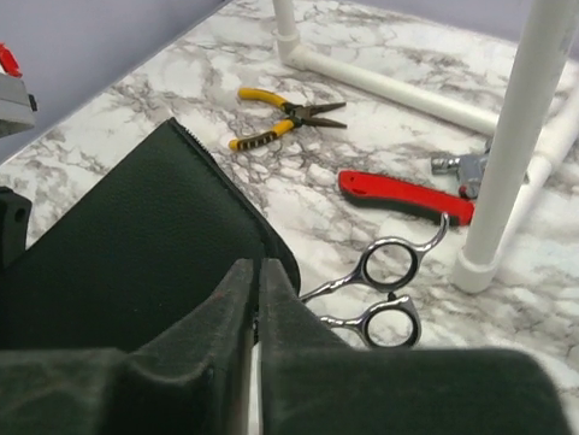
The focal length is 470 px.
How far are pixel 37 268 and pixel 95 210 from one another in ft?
0.124

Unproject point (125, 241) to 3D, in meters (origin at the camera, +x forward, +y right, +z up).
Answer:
(0.202, -0.071, -0.010)

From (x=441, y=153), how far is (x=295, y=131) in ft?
0.587

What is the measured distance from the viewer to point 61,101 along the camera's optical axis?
721 millimetres

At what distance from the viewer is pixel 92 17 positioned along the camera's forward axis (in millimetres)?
702

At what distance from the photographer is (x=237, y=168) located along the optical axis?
1.883 feet

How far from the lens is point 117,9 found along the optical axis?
72.9 centimetres

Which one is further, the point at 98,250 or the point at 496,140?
the point at 496,140

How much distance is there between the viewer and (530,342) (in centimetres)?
40.5

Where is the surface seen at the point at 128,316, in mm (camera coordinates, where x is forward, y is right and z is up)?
(203, -70, -43)

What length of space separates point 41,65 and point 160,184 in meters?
0.601

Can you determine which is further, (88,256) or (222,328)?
(88,256)

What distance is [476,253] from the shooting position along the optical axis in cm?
39.0

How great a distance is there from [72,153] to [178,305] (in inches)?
20.14

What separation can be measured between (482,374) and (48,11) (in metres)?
0.772

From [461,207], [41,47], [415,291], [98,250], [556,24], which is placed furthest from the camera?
[41,47]

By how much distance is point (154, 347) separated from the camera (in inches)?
3.17

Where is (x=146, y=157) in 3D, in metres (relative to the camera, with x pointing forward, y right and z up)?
(0.202, -0.062, 0.026)

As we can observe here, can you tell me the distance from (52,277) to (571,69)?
2.159 ft

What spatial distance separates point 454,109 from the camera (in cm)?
56.1

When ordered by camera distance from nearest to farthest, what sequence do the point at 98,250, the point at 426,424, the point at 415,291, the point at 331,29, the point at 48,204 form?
the point at 426,424, the point at 98,250, the point at 415,291, the point at 48,204, the point at 331,29

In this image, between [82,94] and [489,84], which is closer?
[489,84]

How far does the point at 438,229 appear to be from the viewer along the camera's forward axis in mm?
486
